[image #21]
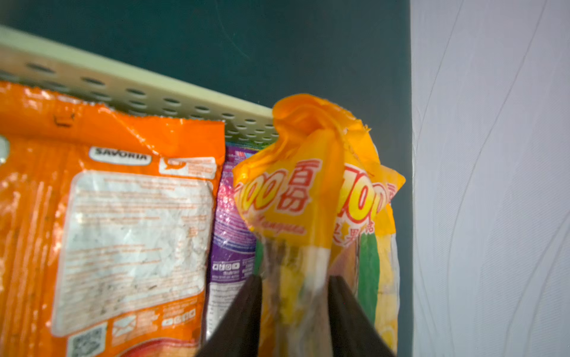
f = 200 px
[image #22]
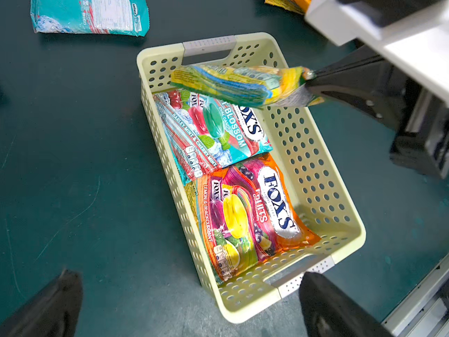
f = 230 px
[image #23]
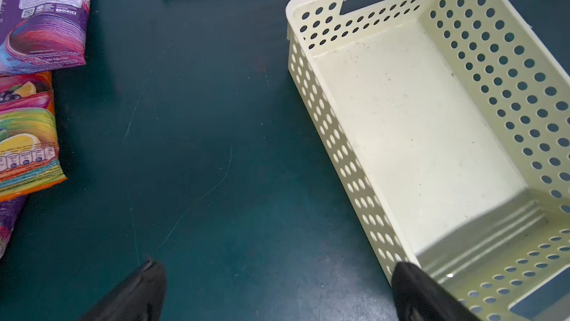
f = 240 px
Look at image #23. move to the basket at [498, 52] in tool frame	right 8 inches, up 2 inches, forward 7 inches
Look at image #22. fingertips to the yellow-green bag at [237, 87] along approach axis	6 inches
